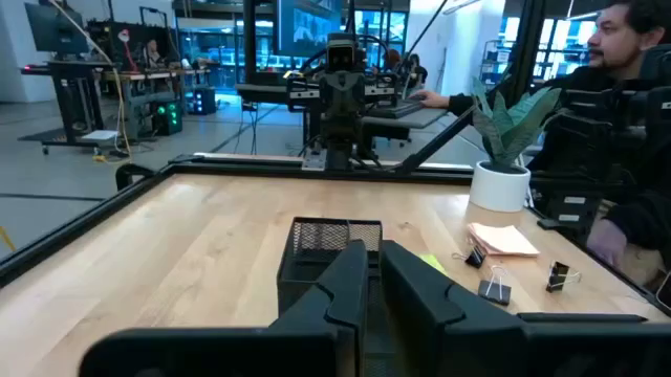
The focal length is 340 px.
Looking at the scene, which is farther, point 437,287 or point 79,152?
point 79,152

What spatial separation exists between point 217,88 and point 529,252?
16.618ft

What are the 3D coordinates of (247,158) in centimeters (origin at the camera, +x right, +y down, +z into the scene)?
(-22.3, -8.3, 83.9)

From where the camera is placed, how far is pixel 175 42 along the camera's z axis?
448.9 centimetres

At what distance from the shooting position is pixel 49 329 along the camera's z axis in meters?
0.32

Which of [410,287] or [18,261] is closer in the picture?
[410,287]

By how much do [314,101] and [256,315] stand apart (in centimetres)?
35.7

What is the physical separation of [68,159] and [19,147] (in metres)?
0.88

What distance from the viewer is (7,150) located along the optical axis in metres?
3.66

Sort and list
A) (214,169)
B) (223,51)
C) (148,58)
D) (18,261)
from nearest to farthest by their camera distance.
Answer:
(18,261), (214,169), (148,58), (223,51)

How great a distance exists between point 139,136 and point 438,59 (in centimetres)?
392.3

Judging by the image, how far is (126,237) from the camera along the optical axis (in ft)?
1.58

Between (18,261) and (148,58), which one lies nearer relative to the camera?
(18,261)

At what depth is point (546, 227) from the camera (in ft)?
1.88

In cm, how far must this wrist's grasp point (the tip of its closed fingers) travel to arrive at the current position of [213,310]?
29.9

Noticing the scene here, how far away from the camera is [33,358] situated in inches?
11.25

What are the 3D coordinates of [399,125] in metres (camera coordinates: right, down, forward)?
(0.205, -0.222, 1.125)

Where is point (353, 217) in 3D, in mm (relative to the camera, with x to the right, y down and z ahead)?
(27, 43, 586)

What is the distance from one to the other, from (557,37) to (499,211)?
496.7 cm

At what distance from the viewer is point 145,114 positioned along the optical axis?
4248 millimetres

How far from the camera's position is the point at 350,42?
575 mm

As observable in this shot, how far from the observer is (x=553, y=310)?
0.38m

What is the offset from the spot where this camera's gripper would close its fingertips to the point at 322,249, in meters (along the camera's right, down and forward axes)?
(-0.029, 0.049, 0.289)

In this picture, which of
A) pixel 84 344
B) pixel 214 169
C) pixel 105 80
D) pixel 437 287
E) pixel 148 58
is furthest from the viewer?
pixel 148 58

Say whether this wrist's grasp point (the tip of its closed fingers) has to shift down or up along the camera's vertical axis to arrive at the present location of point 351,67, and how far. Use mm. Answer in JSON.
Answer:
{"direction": "up", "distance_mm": 230}

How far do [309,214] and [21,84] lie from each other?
631.0 centimetres

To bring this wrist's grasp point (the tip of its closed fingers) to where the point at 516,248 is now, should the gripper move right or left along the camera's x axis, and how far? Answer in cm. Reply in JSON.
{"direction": "right", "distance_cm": 24.8}
